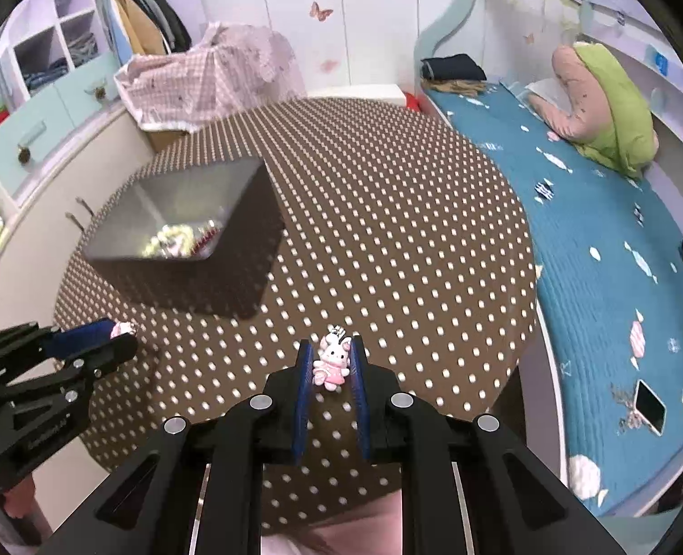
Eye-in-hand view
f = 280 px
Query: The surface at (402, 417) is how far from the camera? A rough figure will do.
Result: roughly 0.07 meters
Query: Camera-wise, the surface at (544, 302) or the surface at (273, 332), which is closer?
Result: the surface at (273, 332)
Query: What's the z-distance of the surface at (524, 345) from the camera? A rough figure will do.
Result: roughly 0.15 meters
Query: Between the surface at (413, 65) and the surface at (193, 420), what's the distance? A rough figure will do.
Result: roughly 1.79 meters
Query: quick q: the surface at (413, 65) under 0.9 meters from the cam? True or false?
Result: false
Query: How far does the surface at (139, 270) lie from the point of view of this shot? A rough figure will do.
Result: roughly 0.15 meters
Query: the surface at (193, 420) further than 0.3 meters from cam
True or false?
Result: false
